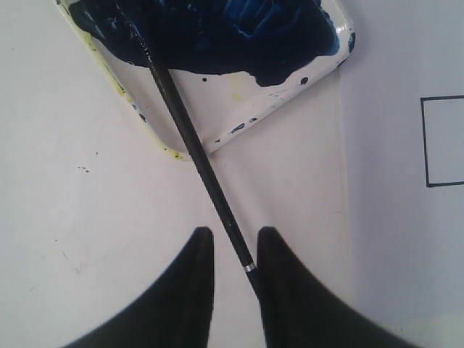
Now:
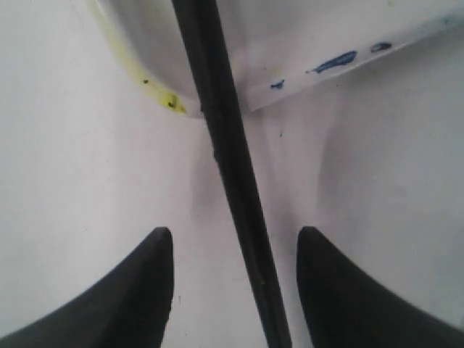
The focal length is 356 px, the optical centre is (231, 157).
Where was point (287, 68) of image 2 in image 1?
[220, 134]
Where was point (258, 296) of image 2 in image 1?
[233, 249]
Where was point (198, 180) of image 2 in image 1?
[192, 193]
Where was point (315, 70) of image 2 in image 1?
[231, 132]
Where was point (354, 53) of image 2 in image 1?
[244, 123]
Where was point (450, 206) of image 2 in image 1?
[312, 184]
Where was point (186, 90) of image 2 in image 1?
[181, 149]
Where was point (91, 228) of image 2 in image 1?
[143, 229]
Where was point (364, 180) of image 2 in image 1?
[268, 179]
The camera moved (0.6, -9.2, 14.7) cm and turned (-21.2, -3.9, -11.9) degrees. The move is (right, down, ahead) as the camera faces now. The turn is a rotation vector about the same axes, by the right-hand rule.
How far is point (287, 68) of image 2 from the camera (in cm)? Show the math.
Match in image 1: (220, 134)
Lens distortion: small
With the camera's turn undone = (220, 134) rotated by (21.2, 3.9, 11.9) degrees = (265, -7)
Shift in y = -7 - 68 = -75 px
Pixels from centre = -7 - 157 = -164 px
Depth = (focal length × move down - pixels from centre × move ahead) / shift = (356 × (-9.2) - (-164) × 14.7) / (-75) = (-3275.2 - (-2410.8)) / (-75) = -864.4 / (-75) = 11.5 cm
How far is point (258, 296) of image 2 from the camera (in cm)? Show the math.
Match in image 1: (233, 249)
Lens distortion: small
With the camera's turn undone = (233, 249) rotated by (21.2, 3.9, 11.9) degrees = (252, 117)
Shift in y = 117 - 296 = -179 px
Pixels from centre = 117 - 157 = -40 px
Depth = (focal length × move down - pixels from centre × move ahead) / shift = (356 × (-9.2) - (-40) × 14.7) / (-179) = (-3275.2 - (-588)) / (-179) = -2687.2 / (-179) = 15.0 cm
